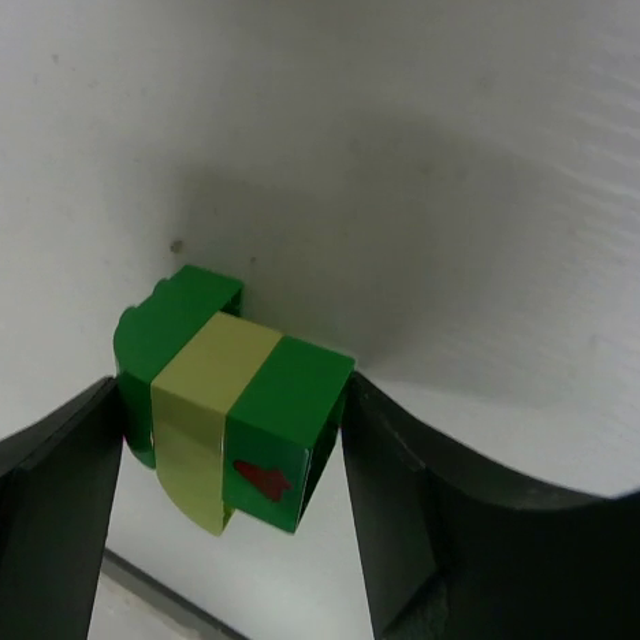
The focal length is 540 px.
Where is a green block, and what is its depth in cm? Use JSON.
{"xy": [285, 417], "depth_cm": 11.4}
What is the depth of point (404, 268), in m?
0.133
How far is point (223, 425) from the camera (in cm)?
11.6
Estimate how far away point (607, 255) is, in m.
0.112
